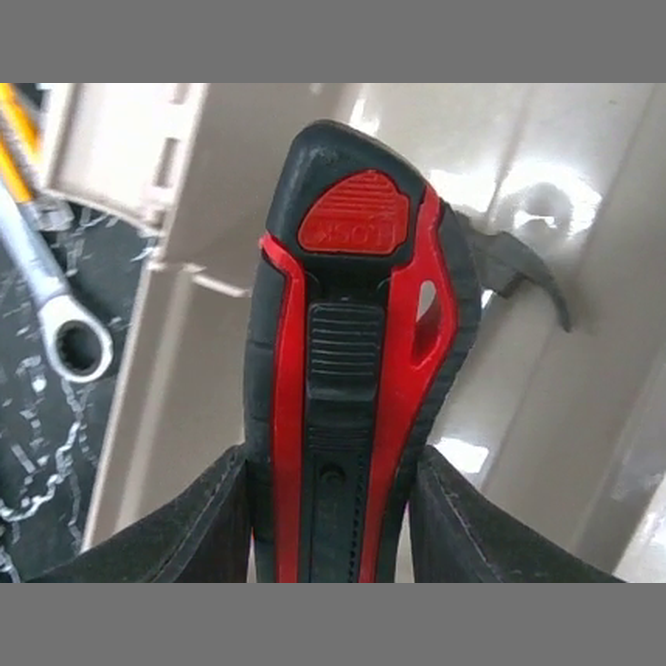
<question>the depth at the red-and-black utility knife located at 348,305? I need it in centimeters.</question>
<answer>Somewhere near 11.1 cm.</answer>
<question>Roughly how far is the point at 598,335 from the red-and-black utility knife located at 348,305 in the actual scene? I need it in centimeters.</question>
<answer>20.0 cm or so.</answer>
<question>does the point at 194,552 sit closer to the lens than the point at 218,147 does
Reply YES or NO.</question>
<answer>YES</answer>
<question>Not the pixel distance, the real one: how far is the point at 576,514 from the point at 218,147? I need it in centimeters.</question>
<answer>~21.3 cm</answer>
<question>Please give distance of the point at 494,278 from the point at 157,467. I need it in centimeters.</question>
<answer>The distance is about 15.1 cm.</answer>
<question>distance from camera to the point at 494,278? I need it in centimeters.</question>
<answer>27.6 cm.</answer>
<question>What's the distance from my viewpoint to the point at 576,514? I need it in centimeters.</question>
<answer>Around 29.1 cm.</answer>
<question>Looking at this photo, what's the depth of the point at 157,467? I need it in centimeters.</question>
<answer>Around 24.4 cm.</answer>
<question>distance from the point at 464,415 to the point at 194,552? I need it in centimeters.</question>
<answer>approx 22.6 cm</answer>
